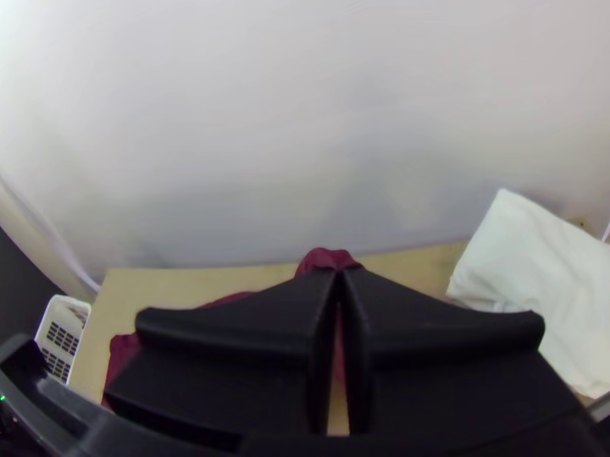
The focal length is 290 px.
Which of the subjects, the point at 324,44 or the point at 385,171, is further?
the point at 385,171

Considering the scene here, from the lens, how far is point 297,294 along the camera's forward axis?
6.7cm

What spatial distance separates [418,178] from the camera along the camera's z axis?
472mm

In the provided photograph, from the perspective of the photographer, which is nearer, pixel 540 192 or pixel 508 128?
pixel 508 128

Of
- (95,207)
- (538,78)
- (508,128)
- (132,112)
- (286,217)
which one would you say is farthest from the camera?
(95,207)

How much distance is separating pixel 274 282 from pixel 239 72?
36.6cm

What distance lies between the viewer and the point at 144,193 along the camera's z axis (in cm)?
58.1

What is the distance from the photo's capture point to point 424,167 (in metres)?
0.45

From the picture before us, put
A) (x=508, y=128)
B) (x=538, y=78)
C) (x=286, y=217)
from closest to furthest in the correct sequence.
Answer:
(x=538, y=78), (x=508, y=128), (x=286, y=217)

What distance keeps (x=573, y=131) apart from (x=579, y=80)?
4.22 inches

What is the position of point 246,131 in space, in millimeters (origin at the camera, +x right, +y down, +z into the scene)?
(-97, -152, 441)

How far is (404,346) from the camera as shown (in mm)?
37

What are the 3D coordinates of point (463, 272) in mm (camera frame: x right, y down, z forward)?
(203, 62, 336)

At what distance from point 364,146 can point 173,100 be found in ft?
1.06

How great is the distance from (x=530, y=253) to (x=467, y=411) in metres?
0.36

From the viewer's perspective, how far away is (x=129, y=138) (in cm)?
46.9

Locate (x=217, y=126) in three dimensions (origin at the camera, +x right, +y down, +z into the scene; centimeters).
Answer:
(-14.6, -16.1, 43.8)

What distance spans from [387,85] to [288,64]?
14.1 cm

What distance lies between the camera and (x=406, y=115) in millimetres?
387

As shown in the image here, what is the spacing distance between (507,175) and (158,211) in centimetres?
74.1

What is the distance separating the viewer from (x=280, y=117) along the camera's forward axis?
41.6 cm

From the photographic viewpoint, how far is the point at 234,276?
58.2cm

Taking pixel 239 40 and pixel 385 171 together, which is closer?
pixel 239 40
